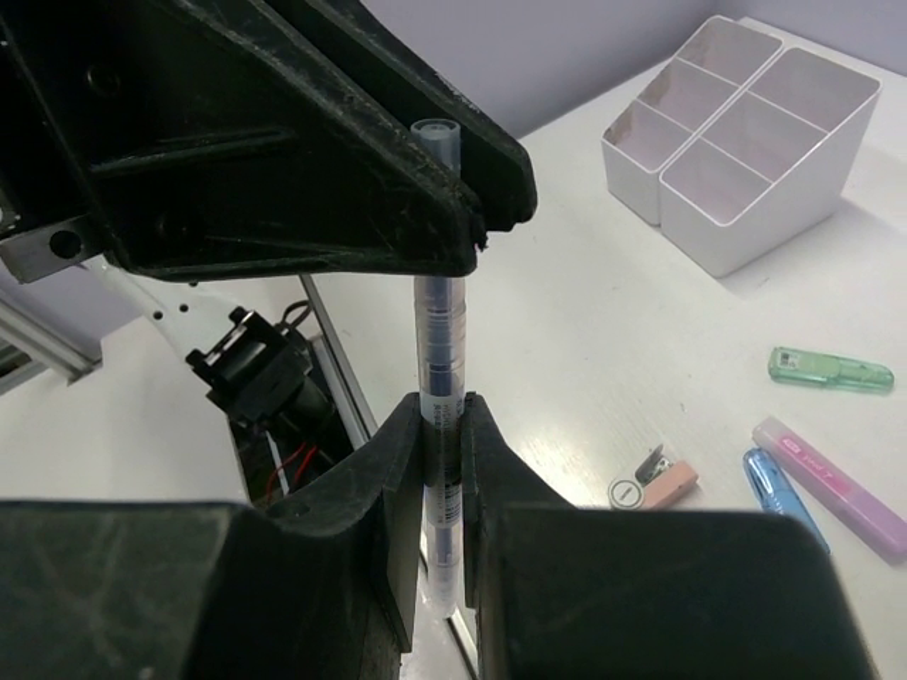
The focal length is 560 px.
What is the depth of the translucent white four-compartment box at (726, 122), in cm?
55.2
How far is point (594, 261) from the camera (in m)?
0.584
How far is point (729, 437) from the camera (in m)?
0.440
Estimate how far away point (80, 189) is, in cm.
11.6
